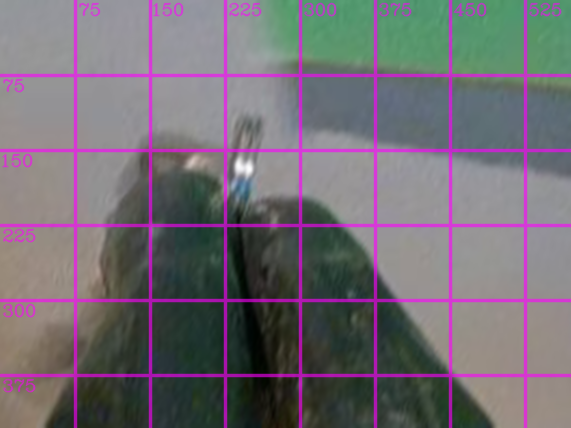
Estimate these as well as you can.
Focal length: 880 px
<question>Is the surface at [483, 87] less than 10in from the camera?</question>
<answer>no</answer>
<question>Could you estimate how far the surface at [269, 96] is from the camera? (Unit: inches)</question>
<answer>14.8</answer>
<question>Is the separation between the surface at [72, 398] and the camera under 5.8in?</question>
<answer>yes</answer>
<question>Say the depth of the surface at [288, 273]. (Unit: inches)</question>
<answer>3.0</answer>
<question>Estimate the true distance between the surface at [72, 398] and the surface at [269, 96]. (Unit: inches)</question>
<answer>12.5</answer>
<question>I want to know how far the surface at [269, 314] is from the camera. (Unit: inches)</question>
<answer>2.9</answer>
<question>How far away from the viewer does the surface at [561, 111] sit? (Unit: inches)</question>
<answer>12.8</answer>
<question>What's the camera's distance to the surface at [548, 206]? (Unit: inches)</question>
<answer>14.0</answer>
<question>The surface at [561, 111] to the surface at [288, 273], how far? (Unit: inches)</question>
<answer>10.6</answer>
